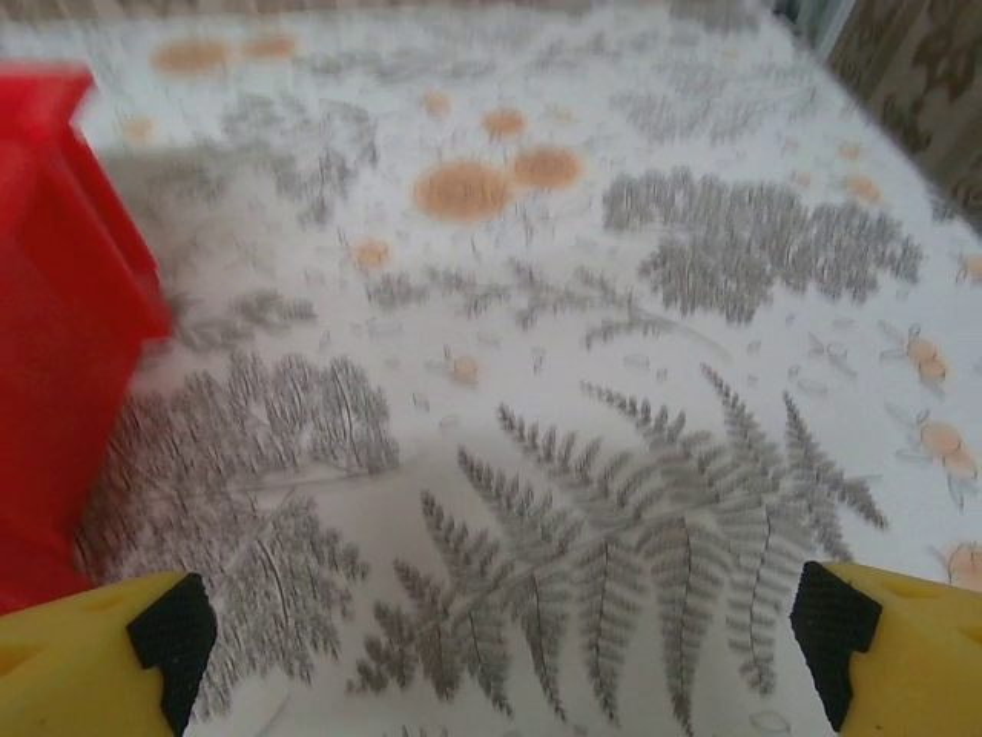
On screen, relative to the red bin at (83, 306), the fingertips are lower.
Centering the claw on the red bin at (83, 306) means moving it 11.1 centimetres to the left and 2.0 centimetres up.
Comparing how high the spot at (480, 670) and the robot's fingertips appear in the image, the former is lower.
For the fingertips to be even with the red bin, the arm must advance 8.2 centimetres.
